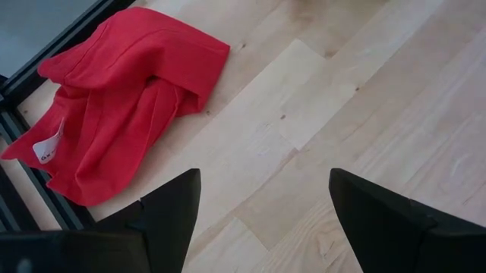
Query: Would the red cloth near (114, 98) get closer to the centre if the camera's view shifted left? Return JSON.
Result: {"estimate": "yes"}
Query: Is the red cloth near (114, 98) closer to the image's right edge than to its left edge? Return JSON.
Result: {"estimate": "no"}
